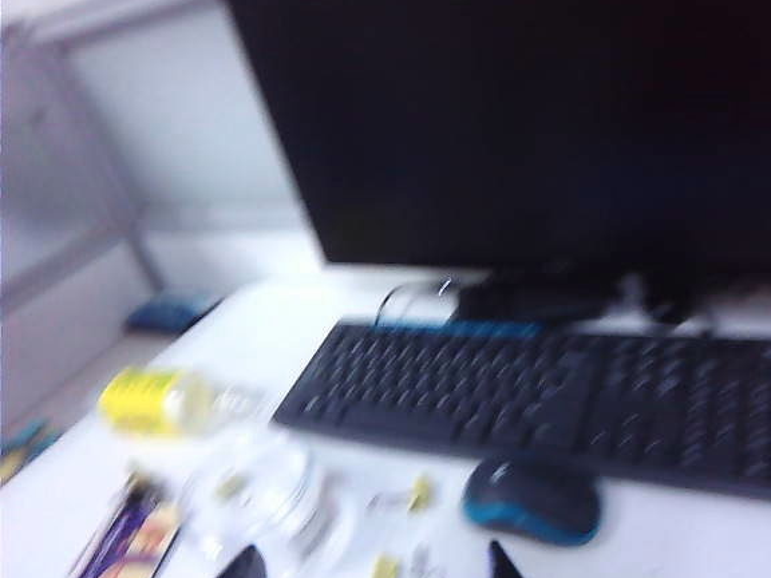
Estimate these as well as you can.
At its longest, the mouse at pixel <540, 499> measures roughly 9.1cm.
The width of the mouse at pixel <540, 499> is 5.3cm.
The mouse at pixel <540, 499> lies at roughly 40.2cm from the camera.
